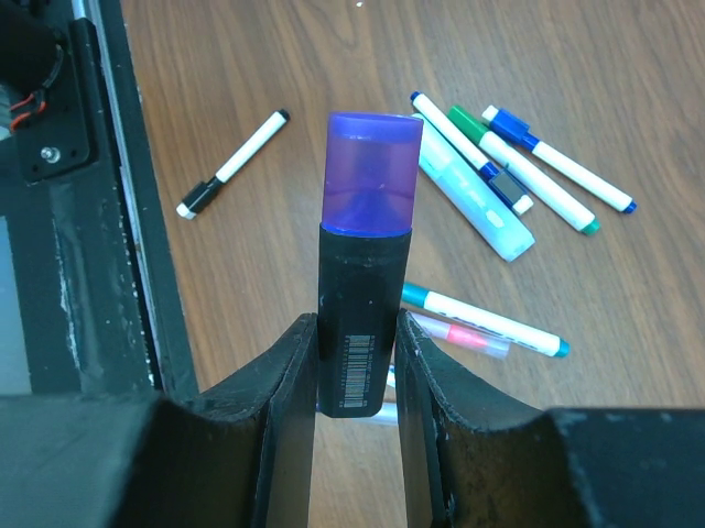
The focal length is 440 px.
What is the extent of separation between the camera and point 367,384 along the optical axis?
0.146 meters

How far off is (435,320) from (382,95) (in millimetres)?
165

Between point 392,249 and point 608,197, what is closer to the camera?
point 392,249

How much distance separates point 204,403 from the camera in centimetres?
7.3

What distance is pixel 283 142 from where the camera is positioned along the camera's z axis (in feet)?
1.069

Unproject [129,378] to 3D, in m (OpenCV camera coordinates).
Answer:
(-0.182, 0.085, 0.338)

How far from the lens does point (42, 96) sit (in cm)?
36.0

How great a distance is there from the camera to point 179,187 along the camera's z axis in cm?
34.3

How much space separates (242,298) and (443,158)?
0.176 metres

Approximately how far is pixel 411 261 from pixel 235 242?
13.5 cm

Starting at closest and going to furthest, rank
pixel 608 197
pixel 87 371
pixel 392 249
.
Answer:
pixel 392 249 → pixel 608 197 → pixel 87 371

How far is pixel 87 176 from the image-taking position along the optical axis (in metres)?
0.359

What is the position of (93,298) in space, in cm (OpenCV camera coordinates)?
(-21.8, 2.3, 34.9)

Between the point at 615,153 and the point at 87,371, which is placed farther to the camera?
the point at 87,371

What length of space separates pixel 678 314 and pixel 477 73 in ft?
0.662

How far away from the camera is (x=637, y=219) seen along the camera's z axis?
0.884 feet

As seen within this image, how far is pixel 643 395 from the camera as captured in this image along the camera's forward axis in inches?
10.32

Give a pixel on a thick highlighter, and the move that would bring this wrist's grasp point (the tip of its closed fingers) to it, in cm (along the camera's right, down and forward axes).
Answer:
(358, 308), offset (0.1, -0.7, -1.9)
